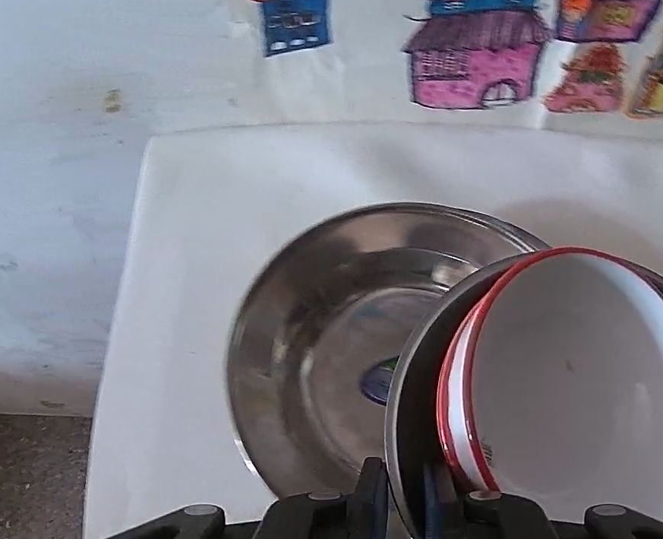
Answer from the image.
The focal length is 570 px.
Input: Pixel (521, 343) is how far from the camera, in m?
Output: About 0.157m.
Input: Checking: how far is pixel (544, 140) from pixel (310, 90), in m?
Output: It comes to 0.143m.
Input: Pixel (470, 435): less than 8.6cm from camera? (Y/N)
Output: N
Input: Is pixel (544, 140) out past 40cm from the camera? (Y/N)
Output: N
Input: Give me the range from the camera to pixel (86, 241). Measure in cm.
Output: Estimated at 44.8cm.
